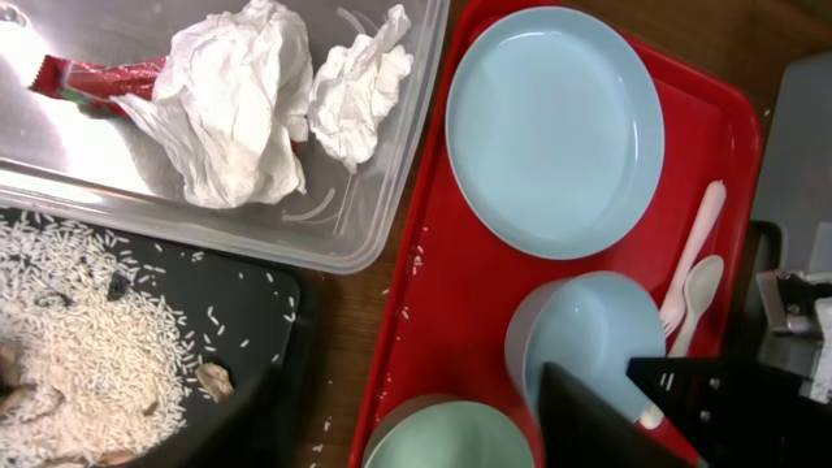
1. How far above or below the gripper's pointing line does the light blue round plate at pixel (555, 125) sit in the in-hand camera, in inches?
0.2 up
2. How far above or below the gripper's pointing line does the small red snack wrapper at pixel (79, 82) sit in the in-hand camera, in inches?
1.9 up
3. Project the fingertip-to-white plastic fork at pixel (671, 312) vector onto the approach axis: how long is it, in inches?
8.5
4. how far left or right do the fingers have to go to be in line with the red serving tray at pixel (460, 294)
In inches, please.
1.3 right
5. What's the lateral misalignment of the light blue round plate at pixel (555, 125) relative to the jaws, in inches?
4.3 right
